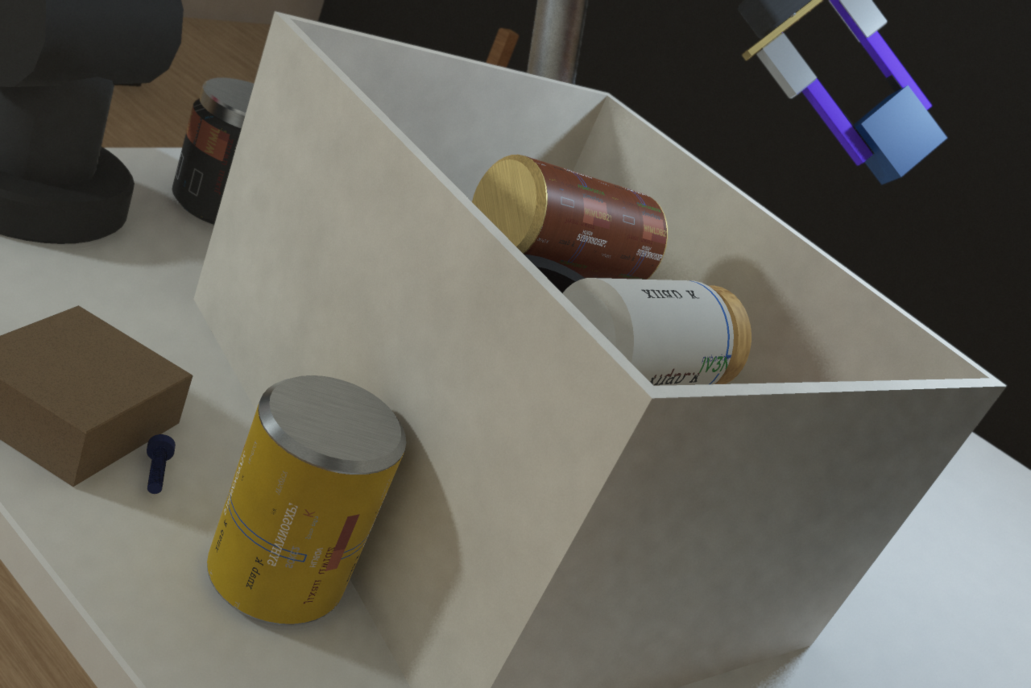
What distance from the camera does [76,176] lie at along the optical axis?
2.378 feet

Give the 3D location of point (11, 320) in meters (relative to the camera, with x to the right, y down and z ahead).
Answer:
(-0.318, -0.015, 0.623)

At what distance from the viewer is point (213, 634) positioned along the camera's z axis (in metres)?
0.481

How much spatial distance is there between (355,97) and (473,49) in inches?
143.53

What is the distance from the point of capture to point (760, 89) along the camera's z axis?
3.465m

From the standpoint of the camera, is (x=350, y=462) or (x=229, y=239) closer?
(x=350, y=462)

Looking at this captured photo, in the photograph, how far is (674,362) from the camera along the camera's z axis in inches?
19.17

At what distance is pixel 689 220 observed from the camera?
0.743 m

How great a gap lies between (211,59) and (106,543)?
3.352 meters

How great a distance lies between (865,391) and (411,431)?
22.4 centimetres

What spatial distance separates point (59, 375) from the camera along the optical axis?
0.537 metres

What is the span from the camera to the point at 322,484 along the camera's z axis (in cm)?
45.4

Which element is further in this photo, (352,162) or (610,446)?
(352,162)

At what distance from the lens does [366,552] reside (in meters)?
0.536

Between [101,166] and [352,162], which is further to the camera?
[101,166]

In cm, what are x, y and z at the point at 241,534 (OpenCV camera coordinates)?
(-13.3, 9.2, 47.9)

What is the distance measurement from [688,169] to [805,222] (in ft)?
9.499

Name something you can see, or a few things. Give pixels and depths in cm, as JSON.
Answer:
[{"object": "bolt", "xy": [159, 457], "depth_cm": 55.4}, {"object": "block", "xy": [898, 134], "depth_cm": 79.5}]
